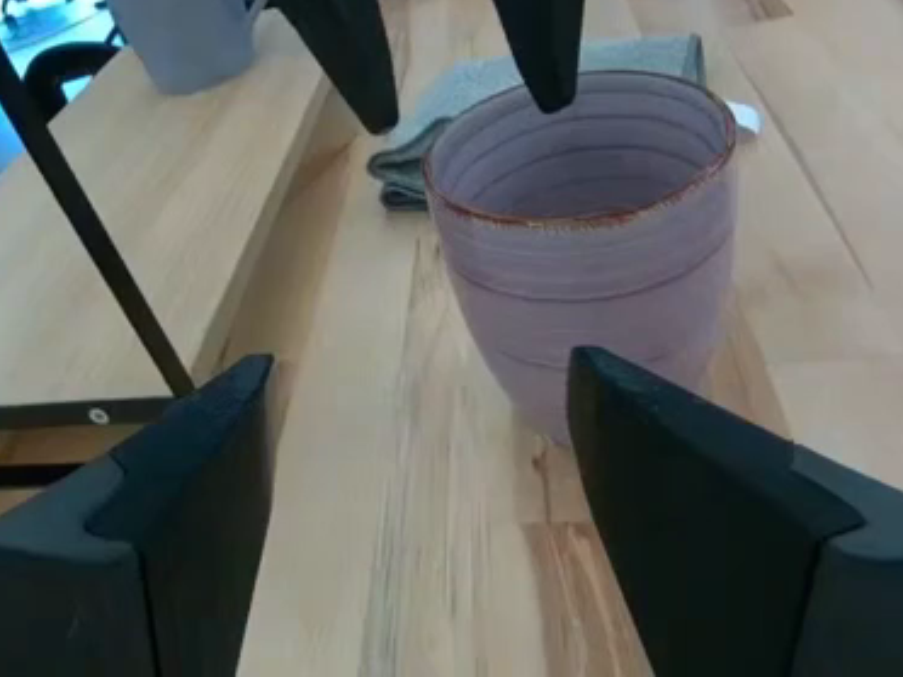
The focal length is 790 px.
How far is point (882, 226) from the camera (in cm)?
30.9
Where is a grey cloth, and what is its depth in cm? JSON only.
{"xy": [663, 49], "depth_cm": 43.5}
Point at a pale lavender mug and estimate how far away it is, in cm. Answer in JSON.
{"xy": [583, 195], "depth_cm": 27.4}
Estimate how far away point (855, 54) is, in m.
0.418
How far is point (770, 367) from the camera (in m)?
0.270
